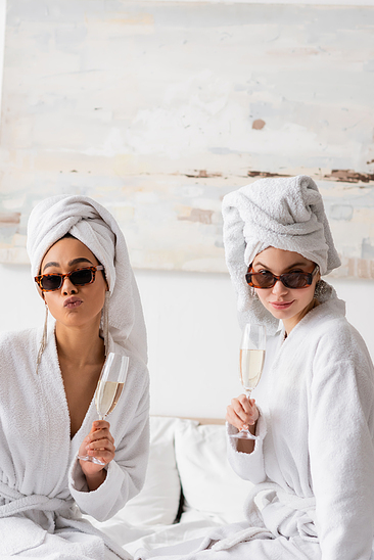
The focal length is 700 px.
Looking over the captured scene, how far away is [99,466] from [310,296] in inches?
31.4

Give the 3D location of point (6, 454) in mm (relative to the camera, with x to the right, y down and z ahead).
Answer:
(-557, 538, 2142)

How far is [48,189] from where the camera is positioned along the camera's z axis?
3562 millimetres

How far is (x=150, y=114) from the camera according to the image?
3551mm

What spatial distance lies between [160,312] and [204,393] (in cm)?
47

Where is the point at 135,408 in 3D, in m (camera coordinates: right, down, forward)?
(-0.17, 0.42, 2.30)

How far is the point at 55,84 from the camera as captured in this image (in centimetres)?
358

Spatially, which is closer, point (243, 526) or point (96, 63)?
point (243, 526)

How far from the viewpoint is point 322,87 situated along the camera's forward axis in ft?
11.6

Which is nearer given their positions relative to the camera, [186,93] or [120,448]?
[120,448]

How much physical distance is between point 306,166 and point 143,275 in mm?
982

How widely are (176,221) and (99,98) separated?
0.75 meters

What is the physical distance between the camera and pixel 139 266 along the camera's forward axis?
11.5 ft

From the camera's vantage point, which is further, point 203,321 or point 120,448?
point 203,321

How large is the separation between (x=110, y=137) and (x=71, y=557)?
2.23 m

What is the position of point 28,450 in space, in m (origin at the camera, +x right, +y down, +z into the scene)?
(-0.48, 0.52, 2.12)

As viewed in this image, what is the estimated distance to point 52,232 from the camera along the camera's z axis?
84.1 inches

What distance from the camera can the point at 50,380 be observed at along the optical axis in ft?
7.26

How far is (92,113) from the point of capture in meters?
3.57

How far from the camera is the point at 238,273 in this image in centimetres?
222

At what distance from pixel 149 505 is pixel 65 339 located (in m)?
1.09
